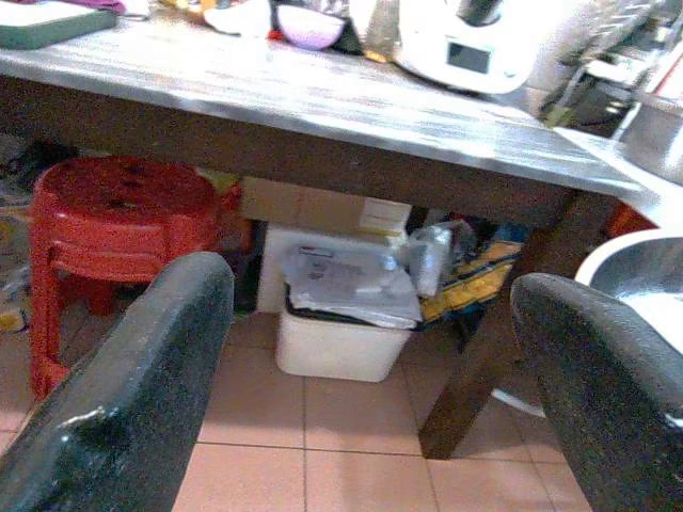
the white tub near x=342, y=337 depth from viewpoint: 98.2 cm
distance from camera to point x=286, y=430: 94.5 cm
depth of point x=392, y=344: 100.4 cm
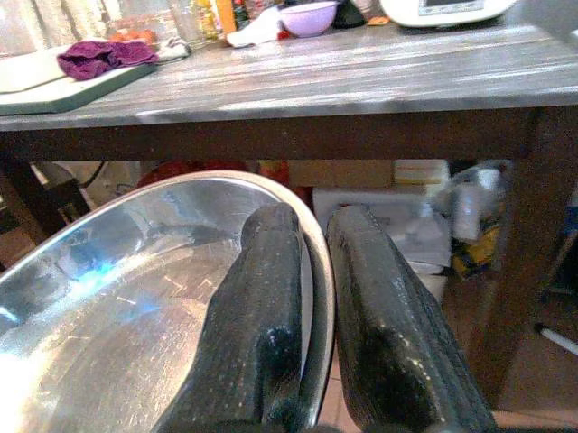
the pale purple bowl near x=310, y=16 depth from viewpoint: 84.2 cm
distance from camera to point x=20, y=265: 16.5 cm
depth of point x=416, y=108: 42.7 cm
